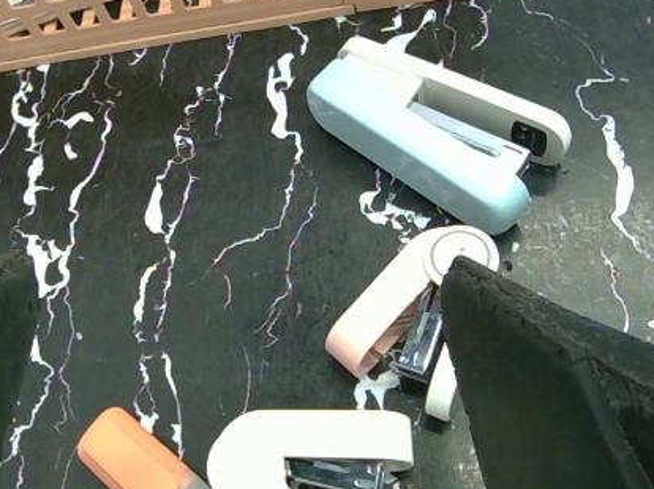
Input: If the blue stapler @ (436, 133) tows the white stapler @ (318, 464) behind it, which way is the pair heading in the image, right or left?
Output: Right.
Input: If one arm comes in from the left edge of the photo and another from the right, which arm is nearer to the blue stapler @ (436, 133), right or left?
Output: Right.
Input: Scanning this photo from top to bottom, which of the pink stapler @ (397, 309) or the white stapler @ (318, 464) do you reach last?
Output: The white stapler.
